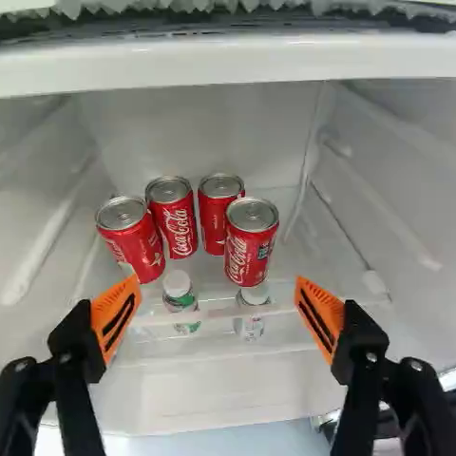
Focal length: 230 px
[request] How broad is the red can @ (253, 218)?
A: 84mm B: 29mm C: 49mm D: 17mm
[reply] C
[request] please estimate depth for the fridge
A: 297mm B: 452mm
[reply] A
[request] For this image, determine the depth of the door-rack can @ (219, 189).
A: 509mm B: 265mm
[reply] B
